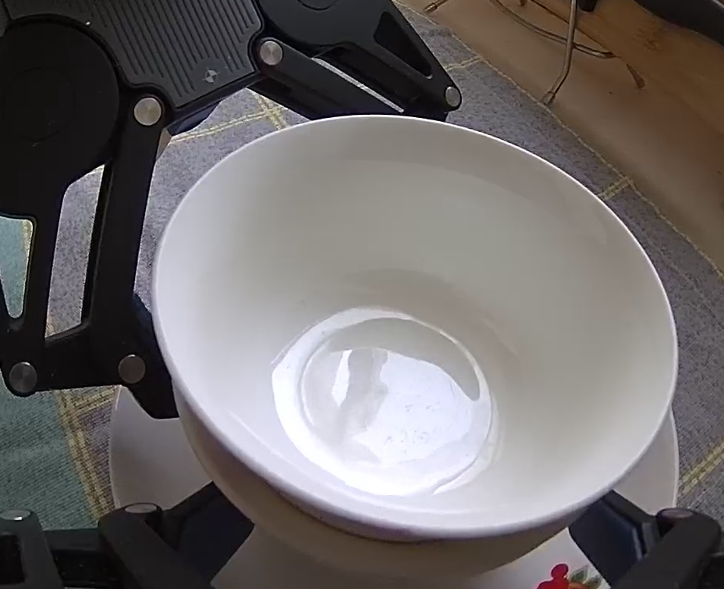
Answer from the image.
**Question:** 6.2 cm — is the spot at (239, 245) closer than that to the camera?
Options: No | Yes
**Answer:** No

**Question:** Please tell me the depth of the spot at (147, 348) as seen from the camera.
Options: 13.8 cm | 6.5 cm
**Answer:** 13.8 cm

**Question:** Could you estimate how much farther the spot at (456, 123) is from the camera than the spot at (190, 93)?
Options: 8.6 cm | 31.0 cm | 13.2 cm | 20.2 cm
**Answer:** 20.2 cm

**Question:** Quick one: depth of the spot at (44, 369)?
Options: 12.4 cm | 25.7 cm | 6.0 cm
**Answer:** 12.4 cm

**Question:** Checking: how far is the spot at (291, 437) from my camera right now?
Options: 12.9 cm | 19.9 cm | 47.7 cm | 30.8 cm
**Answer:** 12.9 cm

